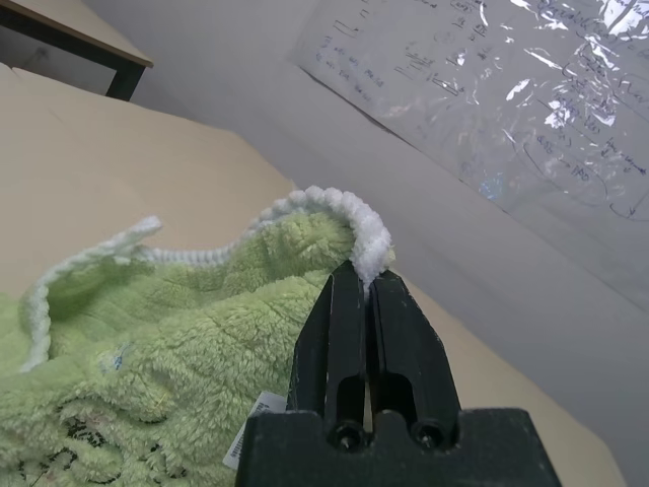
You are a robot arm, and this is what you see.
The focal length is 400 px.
- Tell me the distance from the viewpoint to the spot at 627,355. I need it in cm. Digits only.
= 93.0
- Verify: the spot at 86,363 has smaller depth from the camera than the spot at 297,77. Yes or no?
= yes
- Does the spot at 278,113 lie beyond 50 centimeters of the camera? Yes or no?
= yes
- Can you tell if the spot at 335,119 is more than 170 centimeters away from the camera? Yes or no?
= no
- Which one is more in the foreground, the spot at 278,124 or the spot at 507,283?
= spot at 507,283
- distance the spot at 507,283 and the spot at 278,124
I need it in cm. Digits only.
= 80.6
